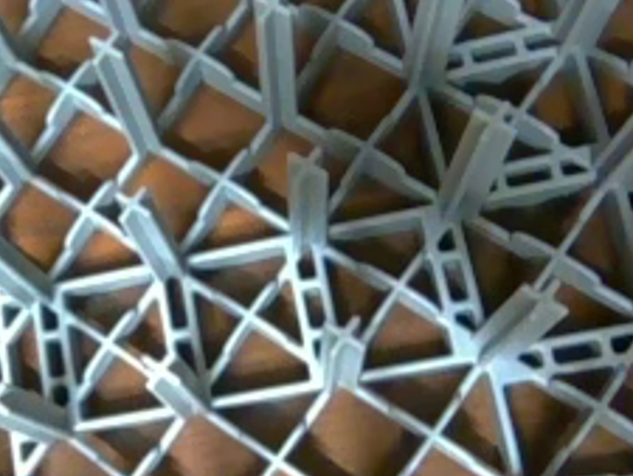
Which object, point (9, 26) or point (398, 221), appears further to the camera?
point (9, 26)

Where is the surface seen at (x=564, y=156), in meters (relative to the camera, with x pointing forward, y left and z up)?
(0.359, -0.083, 0.027)

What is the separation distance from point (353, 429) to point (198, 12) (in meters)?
0.18

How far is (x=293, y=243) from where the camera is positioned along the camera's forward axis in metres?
0.35

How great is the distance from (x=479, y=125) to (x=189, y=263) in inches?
4.67

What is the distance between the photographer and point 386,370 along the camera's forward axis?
13.30 inches

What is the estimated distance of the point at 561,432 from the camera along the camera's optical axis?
1.108 feet

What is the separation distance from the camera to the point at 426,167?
1.196ft

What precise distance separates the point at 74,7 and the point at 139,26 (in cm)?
3.7

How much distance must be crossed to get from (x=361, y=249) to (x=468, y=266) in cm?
3.7

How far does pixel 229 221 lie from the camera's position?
359mm

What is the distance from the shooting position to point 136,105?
32.3cm

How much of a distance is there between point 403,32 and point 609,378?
0.480 feet

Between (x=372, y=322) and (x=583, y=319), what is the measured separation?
0.07m

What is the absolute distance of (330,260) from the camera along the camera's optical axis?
35.2 centimetres

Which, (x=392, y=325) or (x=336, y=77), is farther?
(x=336, y=77)

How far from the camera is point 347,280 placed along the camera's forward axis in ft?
1.15

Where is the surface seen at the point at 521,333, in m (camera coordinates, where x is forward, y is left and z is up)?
(0.286, -0.057, -0.028)

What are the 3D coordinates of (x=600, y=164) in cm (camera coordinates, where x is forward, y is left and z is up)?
(35.7, -9.5, 2.4)

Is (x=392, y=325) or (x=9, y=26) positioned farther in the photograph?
(x=9, y=26)

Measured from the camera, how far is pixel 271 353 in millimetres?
344

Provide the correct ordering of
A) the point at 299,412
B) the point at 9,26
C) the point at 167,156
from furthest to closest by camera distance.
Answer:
1. the point at 9,26
2. the point at 167,156
3. the point at 299,412

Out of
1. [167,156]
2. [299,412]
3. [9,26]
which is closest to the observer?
[299,412]
